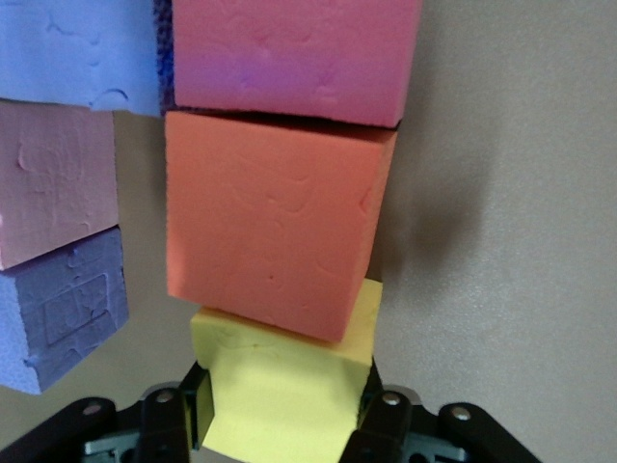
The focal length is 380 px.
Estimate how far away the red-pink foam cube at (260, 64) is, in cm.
9.6
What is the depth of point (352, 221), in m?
0.099
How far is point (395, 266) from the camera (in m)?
0.161
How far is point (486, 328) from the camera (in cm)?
16.0
